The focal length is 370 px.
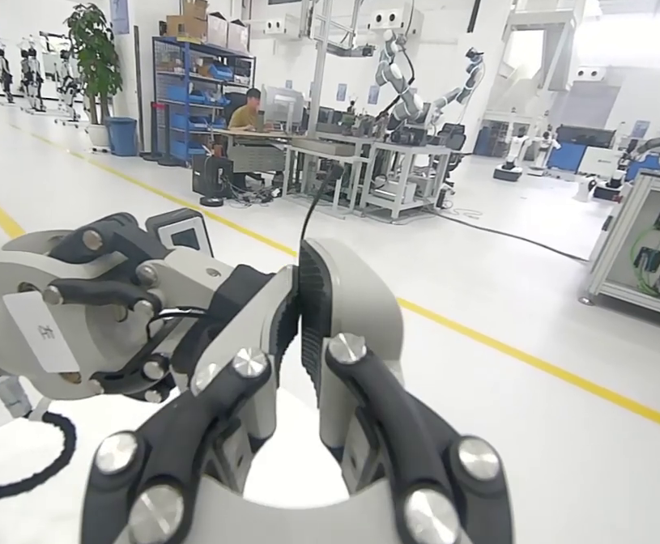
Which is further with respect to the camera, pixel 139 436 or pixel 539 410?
pixel 539 410

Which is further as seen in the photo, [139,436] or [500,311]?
[500,311]

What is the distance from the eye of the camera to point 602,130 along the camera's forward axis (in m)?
6.029

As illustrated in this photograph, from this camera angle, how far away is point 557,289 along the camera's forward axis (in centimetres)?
297.0

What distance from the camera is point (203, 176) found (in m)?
3.737

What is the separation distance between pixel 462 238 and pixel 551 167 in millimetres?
4093

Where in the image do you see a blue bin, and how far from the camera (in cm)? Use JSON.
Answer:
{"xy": [122, 133], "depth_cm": 470.8}

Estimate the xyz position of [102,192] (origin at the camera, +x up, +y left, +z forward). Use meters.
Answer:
(0.816, 2.330, 3.435)

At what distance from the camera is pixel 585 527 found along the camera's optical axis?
1.248 meters

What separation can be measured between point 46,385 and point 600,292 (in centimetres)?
330.7

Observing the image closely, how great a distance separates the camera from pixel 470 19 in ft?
18.955

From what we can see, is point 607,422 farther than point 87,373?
Yes

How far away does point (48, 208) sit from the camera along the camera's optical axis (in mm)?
2849

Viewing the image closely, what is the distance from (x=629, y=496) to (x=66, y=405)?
177.6cm

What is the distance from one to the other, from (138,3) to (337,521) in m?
5.708

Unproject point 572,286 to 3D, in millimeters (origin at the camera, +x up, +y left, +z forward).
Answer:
(-106, -1911, 3072)

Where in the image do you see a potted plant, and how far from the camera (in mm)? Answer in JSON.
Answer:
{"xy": [88, 40], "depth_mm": 4370}

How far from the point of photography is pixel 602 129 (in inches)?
237.54

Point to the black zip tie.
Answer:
(307,218)

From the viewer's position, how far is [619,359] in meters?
2.180
